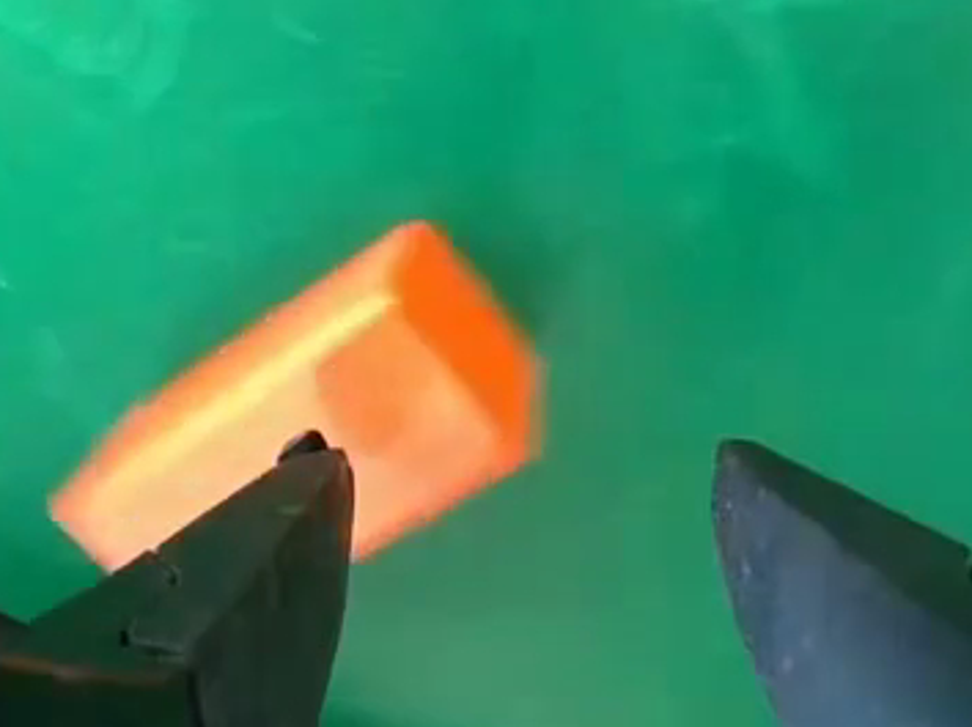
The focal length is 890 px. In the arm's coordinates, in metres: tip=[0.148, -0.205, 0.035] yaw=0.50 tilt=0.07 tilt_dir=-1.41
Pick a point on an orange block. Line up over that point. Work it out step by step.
Orange block: pixel (308, 412)
Going straight down, the gripper lands at: (517, 270)
Error right in the picture ≈ -0.035 m
Error up in the picture ≈ -0.007 m
Picture right, in the arm's axes = (cos(yaw), sin(yaw)) = (cos(0.50), sin(0.50)) = (0.878, 0.479)
Picture up, in the arm's axes = (-sin(yaw), cos(yaw)) = (-0.479, 0.878)
Move = error right × picture right + error up × picture up = -0.035 × (0.878, 0.479) + (-0.007) × (-0.479, 0.878) = (-0.027, -0.023) m
Goal = tip + move = (0.148, -0.205) + (-0.027, -0.023) = (0.121, -0.228) m
Length of the move = √((-0.027)² + (-0.023)²) = 0.035 m
Lined up already (within 0.02 m)? 0.035 ≥ 0.02, so no
